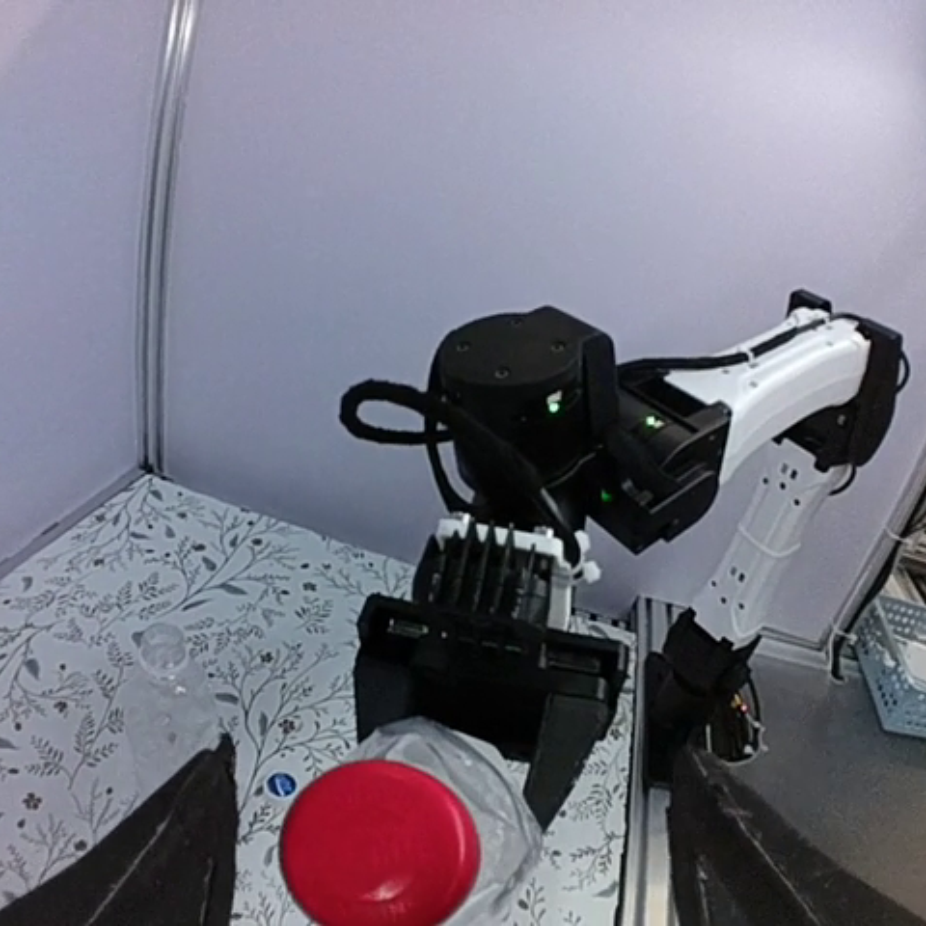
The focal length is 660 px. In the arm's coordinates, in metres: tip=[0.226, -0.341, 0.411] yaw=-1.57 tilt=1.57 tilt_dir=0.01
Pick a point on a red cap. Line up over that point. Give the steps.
Red cap: pixel (381, 844)
Going straight down, the gripper lands at: (450, 793)
Error right in the picture ≈ -0.010 m
Error up in the picture ≈ -0.008 m
Picture right, in the arm's axes = (cos(yaw), sin(yaw)) = (cos(-1.57), sin(-1.57)) = (0.001, -1.000)
Picture up, in the arm's axes = (-sin(yaw), cos(yaw)) = (1.000, 0.001)
Move = error right × picture right + error up × picture up = -0.010 × (0.001, -1.000) + (-0.008) × (1.000, 0.001) = (-0.008, 0.010) m
Goal = tip + move = (0.226, -0.341) + (-0.008, 0.010) = (0.218, -0.331) m
Distance to move = √((-0.008)² + 0.010²) = 0.013 m
Lined up to begin with (within 0.02 m)? 0.013 < 0.02, so yes
